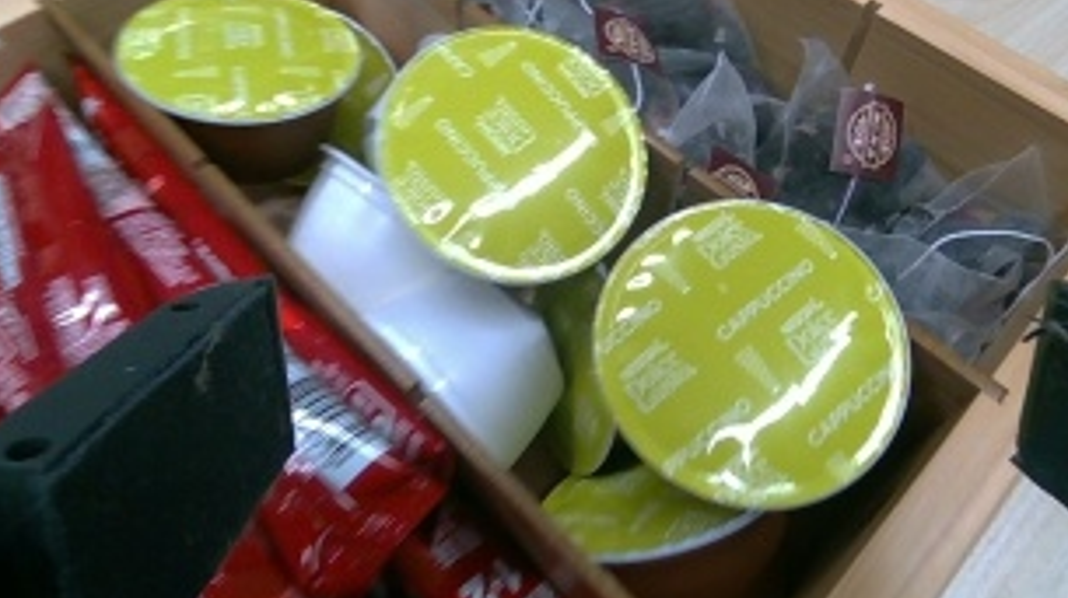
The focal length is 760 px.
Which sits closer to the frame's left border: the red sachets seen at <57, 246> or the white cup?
The red sachets
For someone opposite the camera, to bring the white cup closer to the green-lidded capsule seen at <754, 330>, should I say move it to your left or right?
Left
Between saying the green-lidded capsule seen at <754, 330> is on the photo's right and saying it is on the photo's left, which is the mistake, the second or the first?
The second
